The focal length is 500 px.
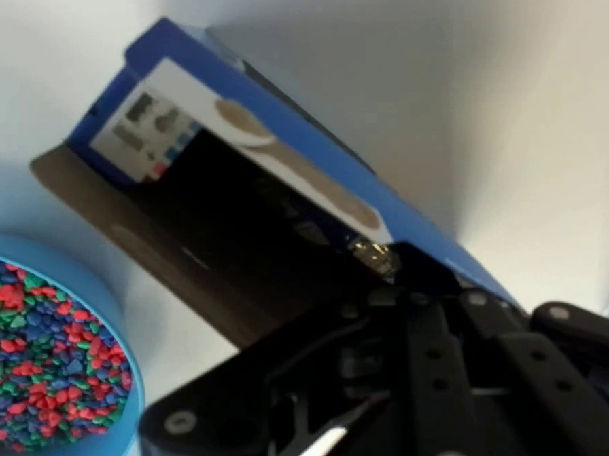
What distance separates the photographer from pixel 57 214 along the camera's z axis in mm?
287

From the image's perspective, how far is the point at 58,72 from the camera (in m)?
0.26

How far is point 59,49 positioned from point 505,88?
231 mm

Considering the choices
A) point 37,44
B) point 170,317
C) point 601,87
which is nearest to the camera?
point 37,44

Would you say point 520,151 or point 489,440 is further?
point 520,151

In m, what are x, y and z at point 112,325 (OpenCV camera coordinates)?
(-0.092, 0.047, 0.243)

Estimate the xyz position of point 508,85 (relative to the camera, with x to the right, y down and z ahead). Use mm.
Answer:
(111, -78, 268)

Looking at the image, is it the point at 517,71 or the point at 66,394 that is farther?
the point at 66,394

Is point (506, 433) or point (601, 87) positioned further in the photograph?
point (601, 87)

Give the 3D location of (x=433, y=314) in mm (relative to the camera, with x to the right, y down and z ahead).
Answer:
(31, 21, 118)

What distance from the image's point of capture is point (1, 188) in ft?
0.92

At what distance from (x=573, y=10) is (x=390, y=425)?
0.26 metres

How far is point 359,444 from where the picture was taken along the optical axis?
0.272ft

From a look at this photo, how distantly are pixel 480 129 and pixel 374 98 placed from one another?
64 millimetres

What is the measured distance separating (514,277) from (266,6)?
0.22 m

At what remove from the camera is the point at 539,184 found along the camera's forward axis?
0.29 metres

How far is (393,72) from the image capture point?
0.862 feet

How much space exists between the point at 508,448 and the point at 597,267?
28.8cm

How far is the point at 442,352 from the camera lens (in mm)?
97

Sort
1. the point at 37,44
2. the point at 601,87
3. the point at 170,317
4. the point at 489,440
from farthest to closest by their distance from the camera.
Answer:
the point at 170,317 → the point at 601,87 → the point at 37,44 → the point at 489,440

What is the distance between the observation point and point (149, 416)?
0.287 feet

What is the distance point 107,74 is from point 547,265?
0.28m

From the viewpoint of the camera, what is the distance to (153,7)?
0.24m
